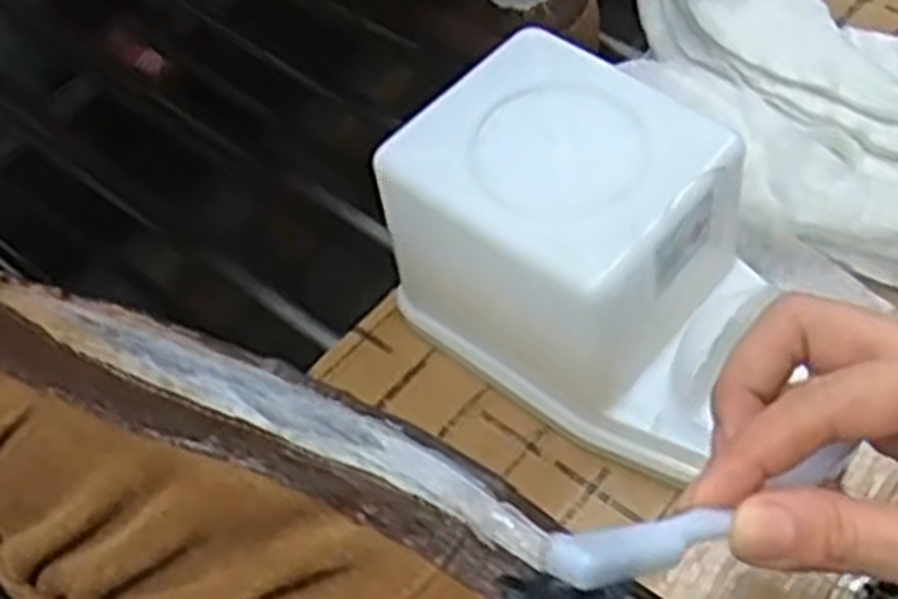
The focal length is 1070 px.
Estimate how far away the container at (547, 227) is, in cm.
42.2
